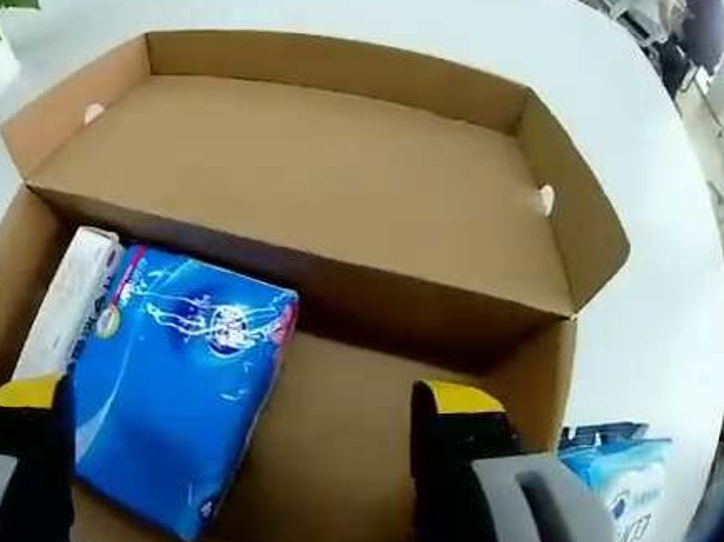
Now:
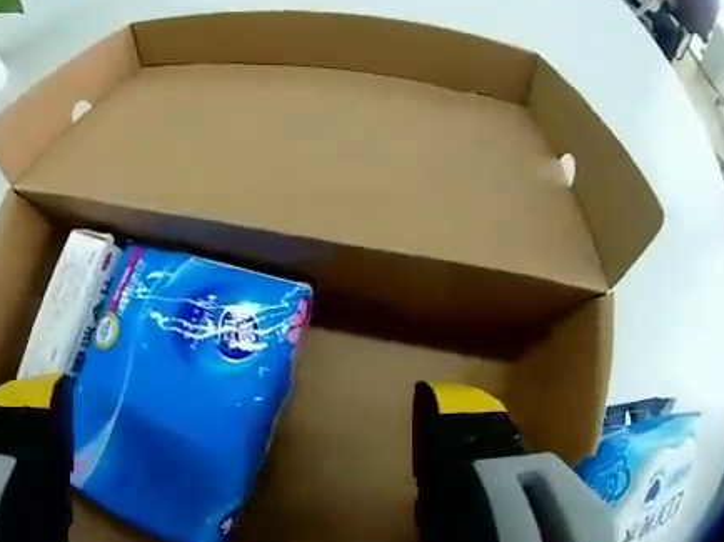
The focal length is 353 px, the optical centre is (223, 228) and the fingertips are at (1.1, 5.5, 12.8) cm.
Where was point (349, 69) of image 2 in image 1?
[349, 92]
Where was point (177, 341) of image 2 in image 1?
[172, 335]
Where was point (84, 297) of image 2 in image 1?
[87, 290]
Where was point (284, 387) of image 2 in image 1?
[267, 383]
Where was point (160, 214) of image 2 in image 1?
[163, 218]
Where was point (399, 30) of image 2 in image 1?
[400, 59]
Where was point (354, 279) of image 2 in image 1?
[337, 289]
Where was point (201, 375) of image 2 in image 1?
[192, 367]
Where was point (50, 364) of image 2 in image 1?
[52, 351]
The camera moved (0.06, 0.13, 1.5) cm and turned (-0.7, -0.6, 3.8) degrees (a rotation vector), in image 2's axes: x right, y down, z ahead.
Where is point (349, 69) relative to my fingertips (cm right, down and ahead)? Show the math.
Same point in image 1: (349, 92)
Lens distortion: too large to triangulate
Estimated depth ≈ 19.9 cm
Right of the camera ≈ 8.0 cm
Down from the camera ≈ -10.2 cm
Offset = (right, down, depth) - fingertips = (8.0, -10.2, 19.9) - (1.1, 5.5, 12.8) = (6.9, -15.7, 7.1) cm
If I closed now, would that point be between the fingertips? no
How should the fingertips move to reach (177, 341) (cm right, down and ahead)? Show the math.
Same point in image 1: (172, 335)
Lens distortion: small
With the camera's turn undone = (172, 335) rotated by (0.7, 0.6, -3.8) degrees = (183, 333)
Disparity in y = 333 - 341 = -8 px, too small to triangulate
Estimated depth ≈ 14.3 cm
Right of the camera ≈ -2.0 cm
Down from the camera ≈ 4.8 cm
Offset = (right, down, depth) - fingertips = (-2.0, 4.8, 14.3) - (1.1, 5.5, 12.8) = (-3.1, -0.7, 1.5) cm
If I closed now, would that point be between the fingertips? no
